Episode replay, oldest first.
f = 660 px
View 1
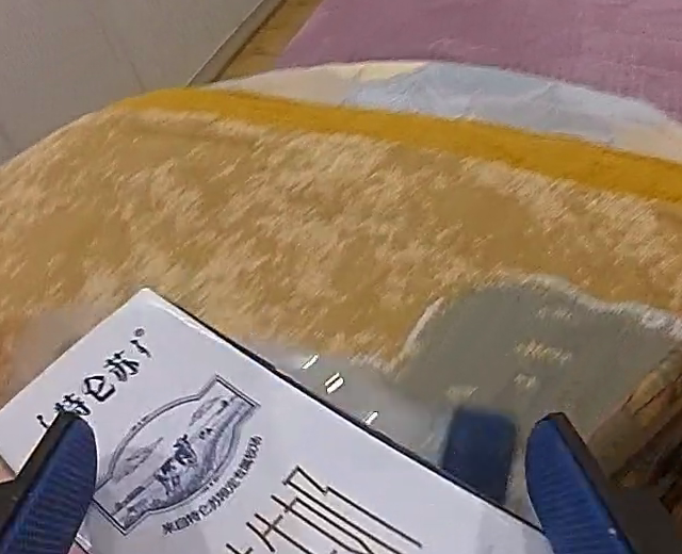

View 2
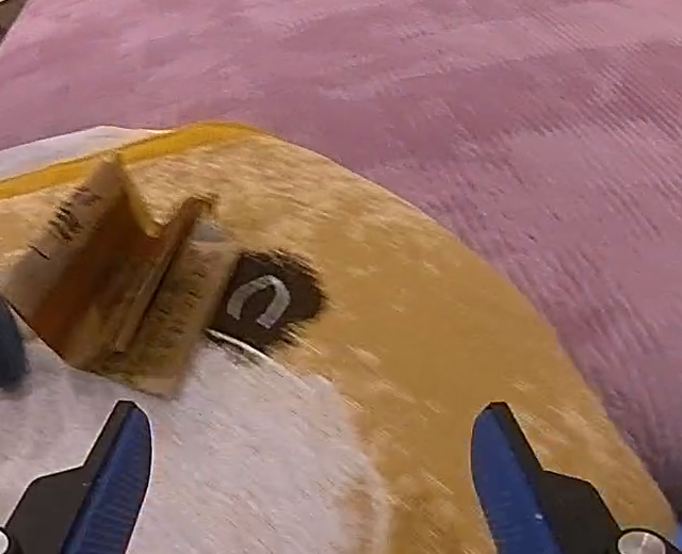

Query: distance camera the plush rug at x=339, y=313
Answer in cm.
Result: 25.4 cm
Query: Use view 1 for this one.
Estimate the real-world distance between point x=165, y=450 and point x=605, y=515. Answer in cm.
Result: 8.3 cm
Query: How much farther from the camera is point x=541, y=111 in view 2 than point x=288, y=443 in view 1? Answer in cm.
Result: 55.1 cm
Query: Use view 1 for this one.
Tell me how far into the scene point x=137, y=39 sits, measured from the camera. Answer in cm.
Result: 135.6 cm
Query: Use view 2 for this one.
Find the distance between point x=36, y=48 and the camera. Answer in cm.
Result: 106.6 cm
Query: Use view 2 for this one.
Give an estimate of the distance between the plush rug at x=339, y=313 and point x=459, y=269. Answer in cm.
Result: 5.2 cm
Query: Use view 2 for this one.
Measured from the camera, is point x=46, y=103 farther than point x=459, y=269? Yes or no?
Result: yes
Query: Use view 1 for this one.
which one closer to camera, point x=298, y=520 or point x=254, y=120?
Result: point x=298, y=520
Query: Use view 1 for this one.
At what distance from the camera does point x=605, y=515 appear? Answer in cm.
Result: 8.7 cm
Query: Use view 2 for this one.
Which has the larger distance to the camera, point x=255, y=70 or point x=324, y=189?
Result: point x=255, y=70
